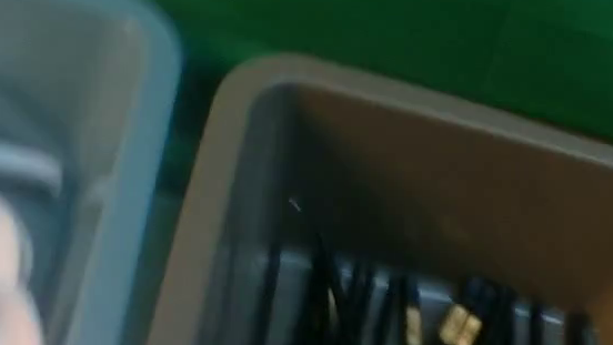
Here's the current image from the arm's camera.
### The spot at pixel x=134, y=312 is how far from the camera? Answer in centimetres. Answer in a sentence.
The distance between the camera and the spot at pixel x=134, y=312 comes out to 33.8 centimetres.

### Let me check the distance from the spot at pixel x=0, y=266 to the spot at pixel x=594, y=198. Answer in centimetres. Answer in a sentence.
Between the spot at pixel x=0, y=266 and the spot at pixel x=594, y=198, the distance is 22.7 centimetres.

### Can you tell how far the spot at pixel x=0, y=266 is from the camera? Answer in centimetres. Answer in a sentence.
From the viewpoint of this photo, the spot at pixel x=0, y=266 is 32.1 centimetres away.

